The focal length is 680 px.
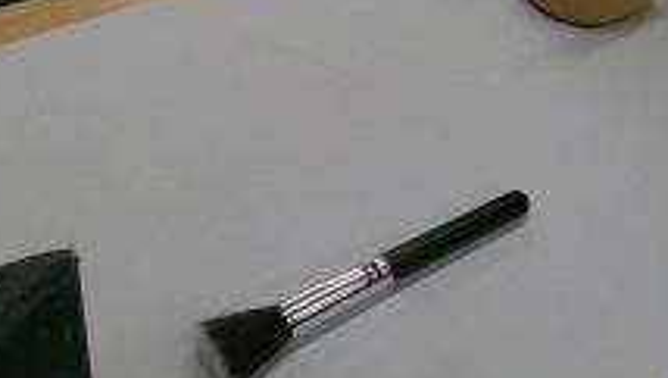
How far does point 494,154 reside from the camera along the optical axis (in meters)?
0.32

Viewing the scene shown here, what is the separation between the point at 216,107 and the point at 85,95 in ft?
0.24

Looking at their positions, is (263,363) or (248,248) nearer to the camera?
(263,363)

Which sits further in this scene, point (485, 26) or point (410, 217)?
point (485, 26)

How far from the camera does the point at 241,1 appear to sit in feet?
1.44

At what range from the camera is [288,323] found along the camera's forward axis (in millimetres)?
233

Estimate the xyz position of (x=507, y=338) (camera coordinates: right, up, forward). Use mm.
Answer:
(62, -54, 240)

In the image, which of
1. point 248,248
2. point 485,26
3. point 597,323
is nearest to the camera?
point 597,323

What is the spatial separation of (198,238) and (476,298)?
0.11 meters

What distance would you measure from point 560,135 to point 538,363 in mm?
138

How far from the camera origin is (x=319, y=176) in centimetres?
30.7

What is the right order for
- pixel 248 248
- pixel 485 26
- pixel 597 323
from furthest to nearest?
pixel 485 26, pixel 248 248, pixel 597 323

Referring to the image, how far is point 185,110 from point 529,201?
173mm

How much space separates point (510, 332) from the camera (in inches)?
9.56

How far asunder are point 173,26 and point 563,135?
23.3 centimetres

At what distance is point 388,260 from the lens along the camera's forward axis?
25.4 cm

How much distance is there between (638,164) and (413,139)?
10.4 centimetres

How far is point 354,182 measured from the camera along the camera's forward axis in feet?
1.00

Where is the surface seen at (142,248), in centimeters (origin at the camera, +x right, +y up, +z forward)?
(-7.8, -2.4, 27.1)

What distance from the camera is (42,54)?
38.7 centimetres

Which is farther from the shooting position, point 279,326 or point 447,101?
point 447,101

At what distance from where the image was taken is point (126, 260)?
26.6 centimetres

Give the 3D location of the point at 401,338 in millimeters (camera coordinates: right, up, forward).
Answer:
(24, -54, 240)
